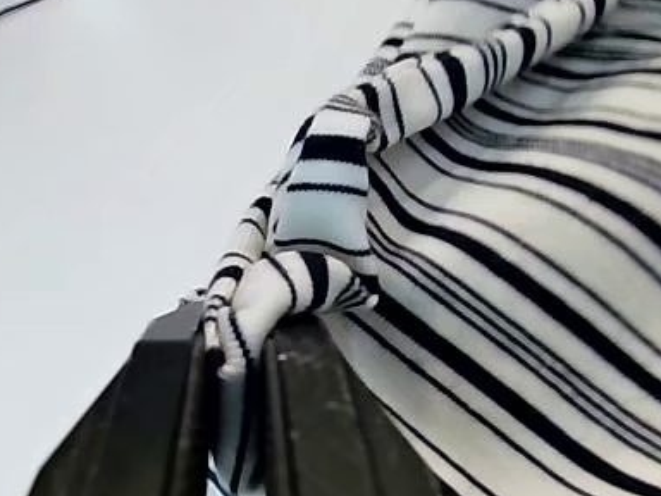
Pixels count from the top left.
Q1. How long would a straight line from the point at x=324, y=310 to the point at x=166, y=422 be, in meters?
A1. 0.035 meters

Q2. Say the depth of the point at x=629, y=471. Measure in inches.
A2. 4.4 inches

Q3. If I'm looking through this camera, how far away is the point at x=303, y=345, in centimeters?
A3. 7.5 centimeters

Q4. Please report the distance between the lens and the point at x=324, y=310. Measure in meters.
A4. 0.086 meters

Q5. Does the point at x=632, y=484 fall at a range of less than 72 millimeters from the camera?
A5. no

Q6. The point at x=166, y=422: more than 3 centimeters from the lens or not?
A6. yes

